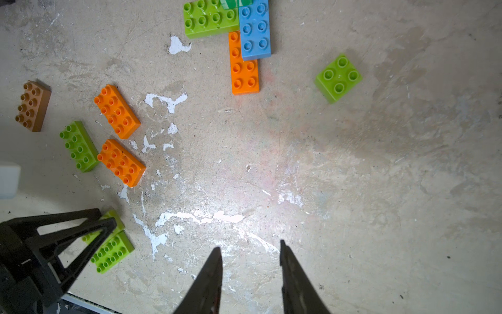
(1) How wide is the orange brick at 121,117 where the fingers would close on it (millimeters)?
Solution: Something like 33 millimeters.
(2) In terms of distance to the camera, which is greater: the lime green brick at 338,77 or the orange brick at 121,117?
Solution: Farther: the orange brick
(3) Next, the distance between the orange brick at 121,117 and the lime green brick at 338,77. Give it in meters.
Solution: 0.268 meters
